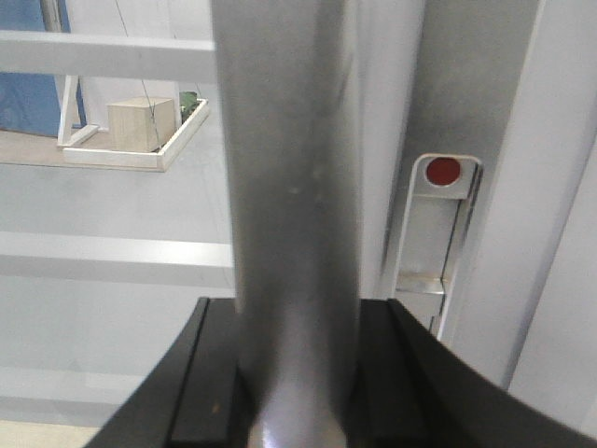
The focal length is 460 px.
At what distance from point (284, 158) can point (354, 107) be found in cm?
1.4

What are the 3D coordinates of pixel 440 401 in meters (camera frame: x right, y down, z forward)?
(0.021, 0.028, 0.068)

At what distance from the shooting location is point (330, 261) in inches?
2.83

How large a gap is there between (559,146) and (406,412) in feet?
0.54

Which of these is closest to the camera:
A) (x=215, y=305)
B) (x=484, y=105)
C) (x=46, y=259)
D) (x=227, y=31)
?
(x=227, y=31)

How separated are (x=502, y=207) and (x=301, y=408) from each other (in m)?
0.15

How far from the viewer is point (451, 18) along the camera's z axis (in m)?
0.16

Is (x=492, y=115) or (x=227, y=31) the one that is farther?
(x=492, y=115)

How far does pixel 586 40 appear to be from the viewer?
0.570ft

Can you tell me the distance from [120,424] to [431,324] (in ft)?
0.56

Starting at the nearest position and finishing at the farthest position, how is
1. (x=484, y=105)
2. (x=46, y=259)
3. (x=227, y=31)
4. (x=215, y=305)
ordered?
(x=227, y=31), (x=215, y=305), (x=484, y=105), (x=46, y=259)

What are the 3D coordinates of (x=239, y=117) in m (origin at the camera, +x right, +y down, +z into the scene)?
(-0.008, -0.013, 0.066)

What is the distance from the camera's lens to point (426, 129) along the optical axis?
0.18 m

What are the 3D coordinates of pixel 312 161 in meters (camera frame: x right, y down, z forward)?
(0.002, -0.007, 0.067)

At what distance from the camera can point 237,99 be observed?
0.07 meters

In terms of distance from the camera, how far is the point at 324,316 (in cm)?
7.4

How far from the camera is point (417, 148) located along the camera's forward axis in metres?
0.19

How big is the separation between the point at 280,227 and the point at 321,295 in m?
0.01

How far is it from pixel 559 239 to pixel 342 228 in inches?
6.83

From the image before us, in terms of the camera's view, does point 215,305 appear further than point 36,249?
No

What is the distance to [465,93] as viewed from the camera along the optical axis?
17.5 centimetres

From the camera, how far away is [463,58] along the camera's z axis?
168 millimetres

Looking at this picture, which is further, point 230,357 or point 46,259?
point 46,259
